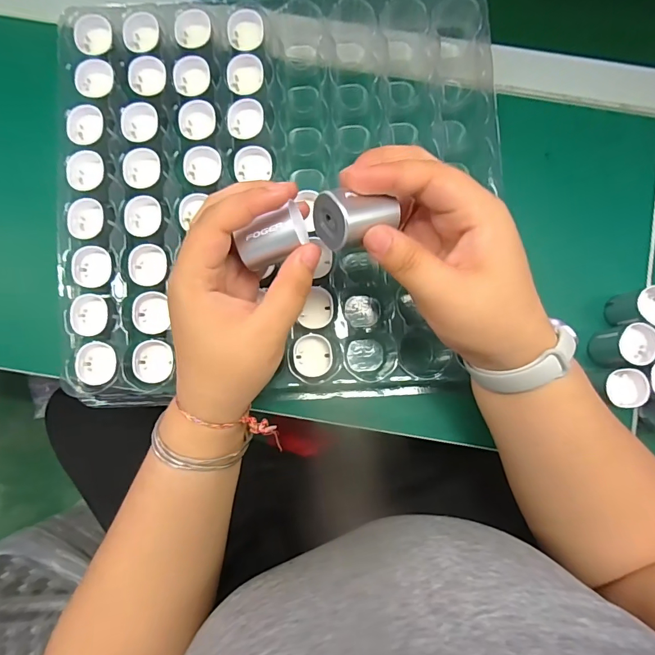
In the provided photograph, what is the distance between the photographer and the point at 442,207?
0.699ft

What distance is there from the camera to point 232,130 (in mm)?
328

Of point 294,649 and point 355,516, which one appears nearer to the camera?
point 294,649

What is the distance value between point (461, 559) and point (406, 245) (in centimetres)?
16.8

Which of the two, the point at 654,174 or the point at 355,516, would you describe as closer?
the point at 654,174

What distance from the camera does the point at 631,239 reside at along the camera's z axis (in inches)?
14.47

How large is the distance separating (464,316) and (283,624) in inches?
7.30

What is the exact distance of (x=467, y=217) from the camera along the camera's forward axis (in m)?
0.213

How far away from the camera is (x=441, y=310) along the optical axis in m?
0.216

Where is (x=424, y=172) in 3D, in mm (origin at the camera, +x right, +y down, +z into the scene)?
(47, -74, 206)

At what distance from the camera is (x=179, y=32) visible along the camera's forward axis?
327 millimetres

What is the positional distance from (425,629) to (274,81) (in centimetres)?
36.5

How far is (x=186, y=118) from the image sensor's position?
0.325 meters

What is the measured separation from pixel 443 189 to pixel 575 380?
5.87 inches

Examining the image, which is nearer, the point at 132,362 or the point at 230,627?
the point at 230,627

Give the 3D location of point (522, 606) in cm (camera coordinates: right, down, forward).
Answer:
(9.3, 13.3, 19.3)

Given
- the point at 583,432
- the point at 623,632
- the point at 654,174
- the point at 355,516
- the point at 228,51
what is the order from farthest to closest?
the point at 355,516 → the point at 654,174 → the point at 228,51 → the point at 583,432 → the point at 623,632

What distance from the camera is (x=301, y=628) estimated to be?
8.04 inches

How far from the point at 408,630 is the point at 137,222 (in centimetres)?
31.5

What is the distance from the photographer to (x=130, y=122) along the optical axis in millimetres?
320

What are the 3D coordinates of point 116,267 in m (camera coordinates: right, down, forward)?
(-0.155, -0.043, 0.301)

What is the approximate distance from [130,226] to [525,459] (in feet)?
1.088

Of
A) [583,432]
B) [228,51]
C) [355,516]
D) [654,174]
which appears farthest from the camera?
[355,516]
